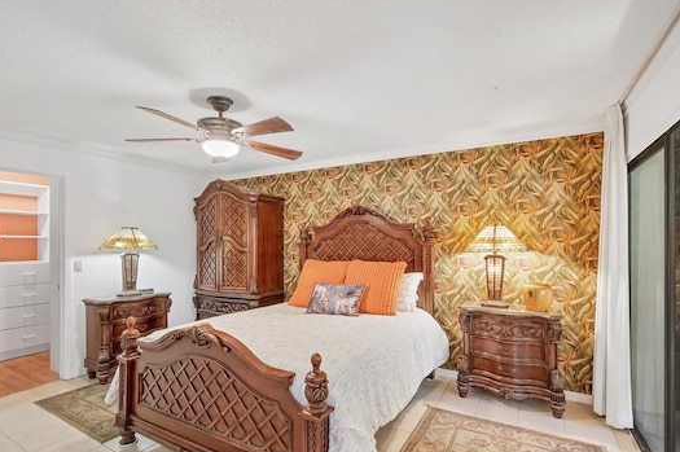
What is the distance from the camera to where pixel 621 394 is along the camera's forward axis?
8.47 feet

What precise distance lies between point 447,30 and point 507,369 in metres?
2.65

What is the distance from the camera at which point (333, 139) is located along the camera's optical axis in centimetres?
356

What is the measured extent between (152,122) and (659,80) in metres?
3.57

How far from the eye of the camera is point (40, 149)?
11.4 feet

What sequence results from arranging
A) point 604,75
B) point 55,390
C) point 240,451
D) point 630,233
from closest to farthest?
point 240,451 < point 604,75 < point 630,233 < point 55,390

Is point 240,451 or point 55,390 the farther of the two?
point 55,390

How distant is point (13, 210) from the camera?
466 cm

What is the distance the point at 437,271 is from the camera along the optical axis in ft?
12.2

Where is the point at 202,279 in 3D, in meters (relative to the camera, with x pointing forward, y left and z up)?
(4.72, 1.87, -0.73)

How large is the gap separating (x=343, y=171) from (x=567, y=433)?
3264 mm

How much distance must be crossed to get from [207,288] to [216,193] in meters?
1.25

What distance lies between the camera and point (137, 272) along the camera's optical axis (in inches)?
166

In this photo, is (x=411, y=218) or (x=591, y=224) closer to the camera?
(x=591, y=224)

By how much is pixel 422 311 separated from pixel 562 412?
1336mm

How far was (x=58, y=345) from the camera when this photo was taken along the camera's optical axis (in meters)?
3.67

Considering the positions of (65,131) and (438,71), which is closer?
(438,71)

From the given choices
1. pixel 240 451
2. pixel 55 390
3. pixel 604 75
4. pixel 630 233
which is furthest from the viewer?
pixel 55 390

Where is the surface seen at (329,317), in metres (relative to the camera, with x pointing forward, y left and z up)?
(3.09, 0.10, -0.82)

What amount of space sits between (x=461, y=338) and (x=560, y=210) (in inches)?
58.9

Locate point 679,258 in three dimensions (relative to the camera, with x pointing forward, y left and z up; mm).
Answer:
(1972, -1830, -180)

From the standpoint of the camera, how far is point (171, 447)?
2139 mm

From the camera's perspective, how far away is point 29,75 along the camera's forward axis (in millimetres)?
2203
